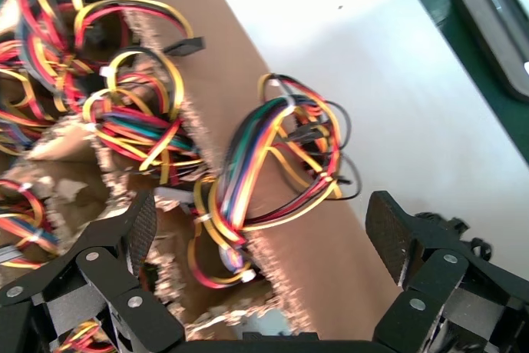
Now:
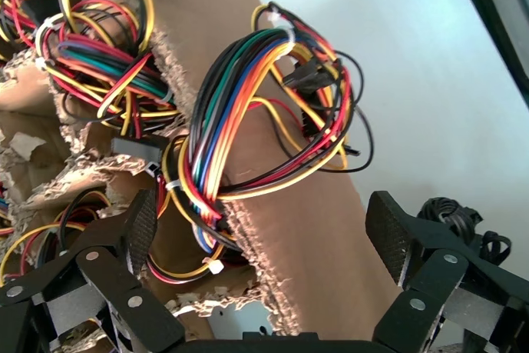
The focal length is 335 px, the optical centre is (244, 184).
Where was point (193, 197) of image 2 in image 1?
[223, 227]
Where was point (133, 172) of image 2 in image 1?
[167, 208]
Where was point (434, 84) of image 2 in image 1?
[417, 109]
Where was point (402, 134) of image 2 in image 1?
[393, 155]
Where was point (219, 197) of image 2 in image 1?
[241, 228]
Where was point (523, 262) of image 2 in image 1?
[511, 264]
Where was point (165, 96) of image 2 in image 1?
[192, 149]
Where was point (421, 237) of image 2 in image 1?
on the gripper
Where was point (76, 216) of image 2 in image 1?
hidden
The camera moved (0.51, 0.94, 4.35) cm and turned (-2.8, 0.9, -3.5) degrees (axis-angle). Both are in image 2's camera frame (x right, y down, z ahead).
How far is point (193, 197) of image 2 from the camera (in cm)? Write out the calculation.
Match in image 1: (223, 227)
Lens distortion: small
Without the rotation = (223, 227) rotated by (2.8, -0.9, 3.5) degrees = (216, 209)
Parallax in x = 216 - 193 = 23 px
Pixels from centre = 216 - 244 = -28 px
Depth = (focal length × move right - pixels from centre × move ahead) / parallax = (335 × 0.51 - (-28) × 4.35) / 23 = (170.85 - (-121.8)) / 23 = 292.65 / 23 = 12.7 cm
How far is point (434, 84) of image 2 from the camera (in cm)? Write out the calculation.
Match in image 1: (417, 109)
Lens distortion: small
Without the rotation = (417, 109) rotated by (2.8, -0.9, 3.5) degrees = (417, 103)
Parallax in y = 103 - 84 = 19 px
Pixels from centre = 103 - 184 = -81 px
Depth = (focal length × move down - pixels from centre × move ahead) / parallax = (335 × 0.94 - (-81) × 4.35) / 19 = (314.9 - (-352.35)) / 19 = 667.25 / 19 = 35.1 cm
